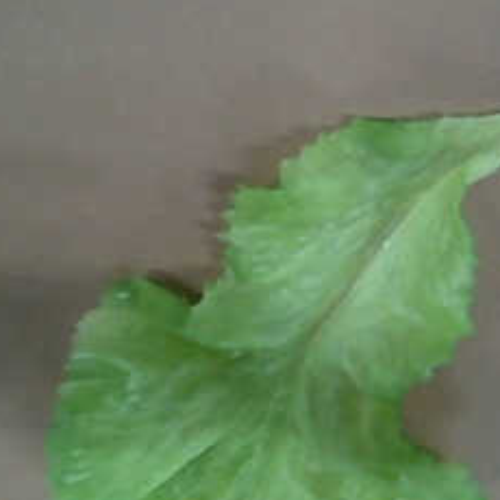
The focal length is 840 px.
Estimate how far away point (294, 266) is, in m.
0.20
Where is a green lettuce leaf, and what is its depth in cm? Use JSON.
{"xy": [235, 455], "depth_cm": 22.4}
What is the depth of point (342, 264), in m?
0.19
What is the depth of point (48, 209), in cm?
20.7
